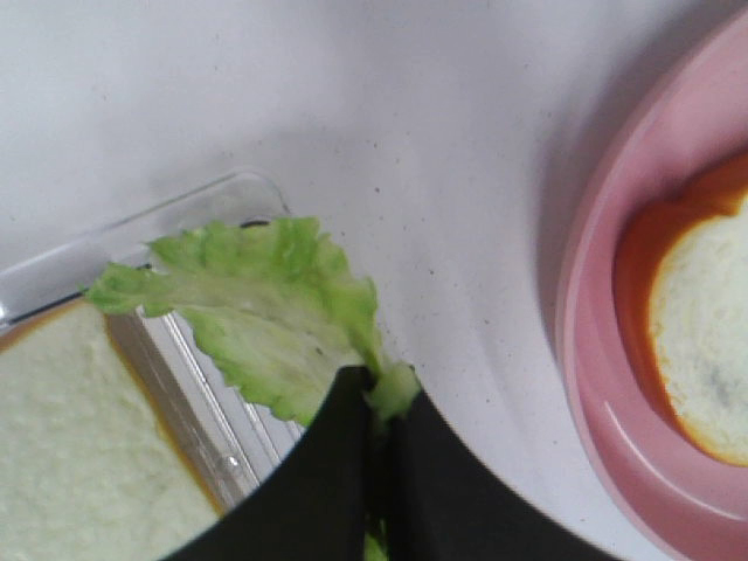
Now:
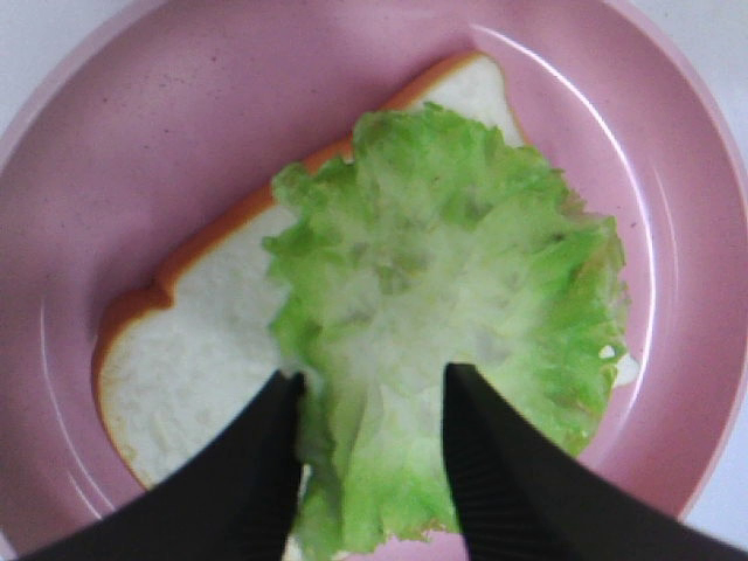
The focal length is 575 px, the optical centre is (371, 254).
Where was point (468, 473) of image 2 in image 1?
on the gripper
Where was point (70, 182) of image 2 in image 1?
[665, 103]
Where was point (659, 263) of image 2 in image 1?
out of view
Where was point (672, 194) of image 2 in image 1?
out of view
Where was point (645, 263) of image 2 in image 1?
out of view
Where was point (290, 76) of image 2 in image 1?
out of view
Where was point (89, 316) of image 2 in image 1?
[627, 215]
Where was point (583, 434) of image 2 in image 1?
out of view
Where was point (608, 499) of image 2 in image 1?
on the gripper
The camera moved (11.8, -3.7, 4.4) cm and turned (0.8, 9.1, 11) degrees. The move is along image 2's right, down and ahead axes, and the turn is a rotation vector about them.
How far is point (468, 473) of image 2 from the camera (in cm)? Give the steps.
Match in image 1: it moves with the camera, so can't triangulate
Depth ≈ 9.9 cm
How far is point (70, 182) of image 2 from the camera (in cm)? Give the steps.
Match in image 1: (665, 103)
Lens distortion: small
With the camera's turn undone = (665, 103) rotated by (-0.8, -9.1, -11) degrees = (527, 79)
Disparity in x = 527 - 70 = 457 px
Pixels from centre = 527 - 371 = 156 px
Depth = (focal length * move right - pixels from centre * move ahead) / disparity = (575 * 11.8 - 156 * 4.4) / 457 = (6785 - 686.4) / 457 = 6098.6 / 457 = 13.3 cm
